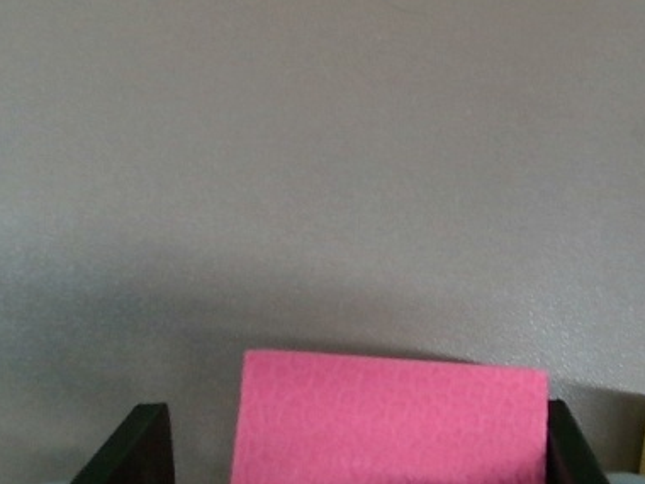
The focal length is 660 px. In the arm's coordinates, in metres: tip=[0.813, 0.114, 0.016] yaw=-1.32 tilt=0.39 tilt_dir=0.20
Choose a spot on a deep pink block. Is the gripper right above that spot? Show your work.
Deep pink block: pixel (394, 471)
Where the gripper would land: (352, 416)
Gap right in the image ≈ 0.009 m
Gap up in the image ≈ -0.008 m
Image right, in the arm's axes = (cos(yaw), sin(yaw)) = (cos(-1.32), sin(-1.32)) = (0.248, -0.969)
Image up, in the arm's axes = (-sin(yaw), cos(yaw)) = (0.969, 0.248)
Move = gap right · image right + gap up · image up = 0.009 · (0.248, -0.969) + (-0.008) · (0.969, 0.248) = (-0.006, -0.011) m
Target = tip + move = (0.813, 0.114) + (-0.006, -0.011) = (0.807, 0.103) m
Length of the move = √((-0.006)² + (-0.011)²) = 0.013 m
Lined up (within 0.02 m)? 0.013 < 0.02, so yes
